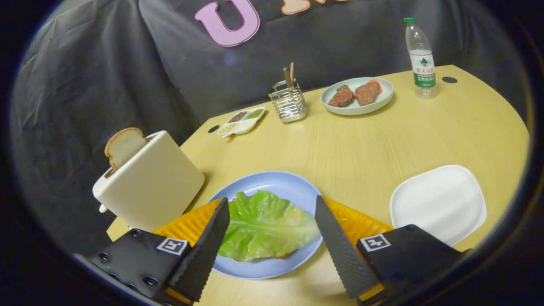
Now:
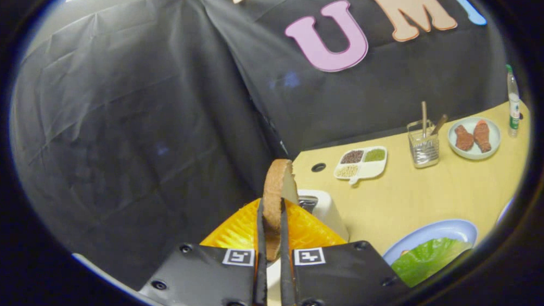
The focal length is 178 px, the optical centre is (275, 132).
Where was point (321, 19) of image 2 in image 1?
[223, 3]
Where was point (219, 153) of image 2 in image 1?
[136, 124]
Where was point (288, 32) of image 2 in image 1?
[196, 17]
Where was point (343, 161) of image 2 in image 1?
[230, 121]
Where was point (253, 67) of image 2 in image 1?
[168, 47]
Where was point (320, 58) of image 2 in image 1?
[220, 36]
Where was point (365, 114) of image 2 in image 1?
[260, 82]
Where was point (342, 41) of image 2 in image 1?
[238, 20]
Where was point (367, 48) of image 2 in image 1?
[259, 23]
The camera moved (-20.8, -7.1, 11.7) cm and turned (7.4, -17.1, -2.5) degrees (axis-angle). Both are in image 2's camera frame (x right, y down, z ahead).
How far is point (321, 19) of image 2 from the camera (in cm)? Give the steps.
Match in image 1: (223, 3)
Lens distortion: too large to triangulate
Depth ≈ 59.1 cm
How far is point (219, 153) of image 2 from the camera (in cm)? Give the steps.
Match in image 1: (136, 124)
Lens distortion: too large to triangulate
Depth ≈ 74.0 cm
